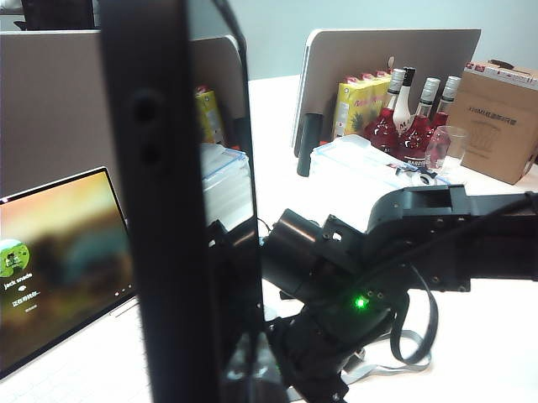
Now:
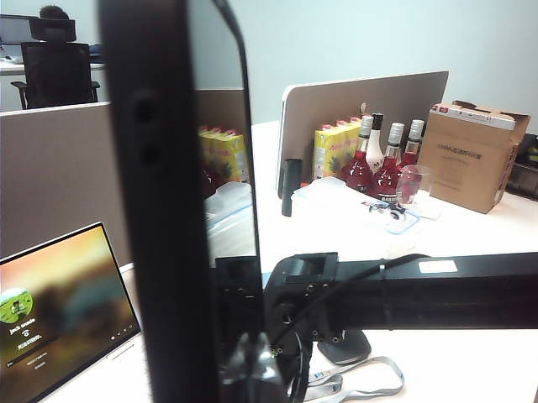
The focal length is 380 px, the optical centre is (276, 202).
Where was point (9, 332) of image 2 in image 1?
[4, 286]
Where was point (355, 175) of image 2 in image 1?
[379, 135]
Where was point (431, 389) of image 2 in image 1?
[459, 367]
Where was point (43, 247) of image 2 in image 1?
[41, 190]
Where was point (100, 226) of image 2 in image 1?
[103, 171]
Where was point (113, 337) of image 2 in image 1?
[117, 293]
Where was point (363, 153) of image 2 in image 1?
[390, 111]
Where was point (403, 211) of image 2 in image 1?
[433, 175]
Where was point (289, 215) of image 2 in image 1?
[306, 175]
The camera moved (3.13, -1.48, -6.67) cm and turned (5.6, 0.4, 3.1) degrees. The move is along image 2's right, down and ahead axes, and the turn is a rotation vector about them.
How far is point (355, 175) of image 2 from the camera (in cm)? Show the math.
Same point in image 1: (379, 135)
Lens distortion: small
Corrected for the turn = (379, 135) rotated by (-5.6, -0.4, -3.1) degrees = (372, 168)
Parallax in x = 372 - 355 = 17 px
Pixels from centre = 372 - 276 = 96 px
Depth = (focal length × move right - pixels from centre × move ahead) / parallax = (380 × 3.13 - 96 × (-6.67)) / 17 = (1189.4 - (-640.32)) / 17 = 1829.72 / 17 = 107.6 cm
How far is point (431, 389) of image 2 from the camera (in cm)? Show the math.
Same point in image 1: (459, 367)
Lens distortion: small
Corrected for the turn = (459, 367) rotated by (-5.6, -0.4, -3.1) degrees = (474, 402)
Parallax in x = 474 - 431 = 43 px
Pixels from centre = 474 - 276 = 198 px
Depth = (focal length × move right - pixels from centre × move ahead) / parallax = (380 × 3.13 - 198 × (-6.67)) / 43 = (1189.4 - (-1320.66)) / 43 = 2510.06 / 43 = 58.4 cm
